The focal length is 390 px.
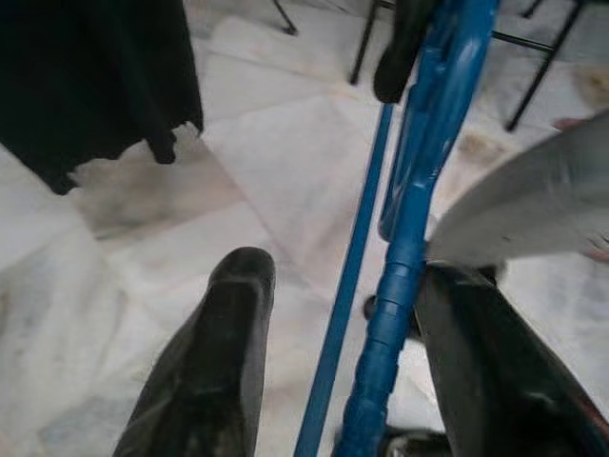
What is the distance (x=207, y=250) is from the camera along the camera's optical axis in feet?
2.664

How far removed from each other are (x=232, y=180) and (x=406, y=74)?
72.5 cm

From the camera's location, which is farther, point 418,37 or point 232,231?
point 232,231

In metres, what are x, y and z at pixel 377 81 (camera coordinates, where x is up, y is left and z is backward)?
(0.070, -0.034, -0.185)

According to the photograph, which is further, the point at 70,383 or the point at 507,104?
the point at 507,104

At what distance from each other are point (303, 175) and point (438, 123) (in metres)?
0.774

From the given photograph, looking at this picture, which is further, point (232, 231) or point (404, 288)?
point (232, 231)

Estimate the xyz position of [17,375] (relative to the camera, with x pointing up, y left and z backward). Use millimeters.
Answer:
(-268, 528, -707)

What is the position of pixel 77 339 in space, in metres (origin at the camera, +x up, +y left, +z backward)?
(-0.210, 0.436, -0.735)

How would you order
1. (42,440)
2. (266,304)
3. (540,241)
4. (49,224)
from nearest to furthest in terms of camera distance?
(266,304)
(540,241)
(42,440)
(49,224)

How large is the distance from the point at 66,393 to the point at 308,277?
49.1cm

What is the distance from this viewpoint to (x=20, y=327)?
741 millimetres

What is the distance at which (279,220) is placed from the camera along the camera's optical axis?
84.0 cm

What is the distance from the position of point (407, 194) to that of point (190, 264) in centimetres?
74.2

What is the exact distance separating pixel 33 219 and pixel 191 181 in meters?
0.344

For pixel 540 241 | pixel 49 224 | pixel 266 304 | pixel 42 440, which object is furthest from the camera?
pixel 49 224

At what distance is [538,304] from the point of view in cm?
82.2

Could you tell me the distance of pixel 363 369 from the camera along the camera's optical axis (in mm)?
96

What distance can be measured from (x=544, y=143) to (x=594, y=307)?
0.713m

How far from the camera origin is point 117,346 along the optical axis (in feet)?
2.402

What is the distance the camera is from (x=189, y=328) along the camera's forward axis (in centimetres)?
6.7

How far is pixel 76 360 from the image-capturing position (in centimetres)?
72.0

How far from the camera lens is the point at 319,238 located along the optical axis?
32.60 inches
